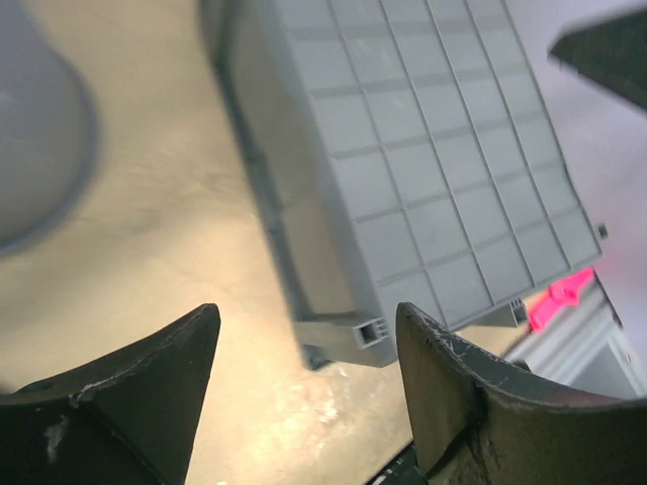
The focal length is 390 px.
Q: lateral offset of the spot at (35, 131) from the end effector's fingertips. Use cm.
Roughly 18.0cm left.
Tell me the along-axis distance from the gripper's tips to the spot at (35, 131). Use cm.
The spot at (35, 131) is 14.4cm ahead.
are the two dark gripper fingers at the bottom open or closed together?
open, with a gap between them
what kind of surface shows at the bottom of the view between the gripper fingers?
a smooth beige surface
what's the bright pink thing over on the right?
it's a small bright pink object, partly hidden, and it's not clear exactly what it is.
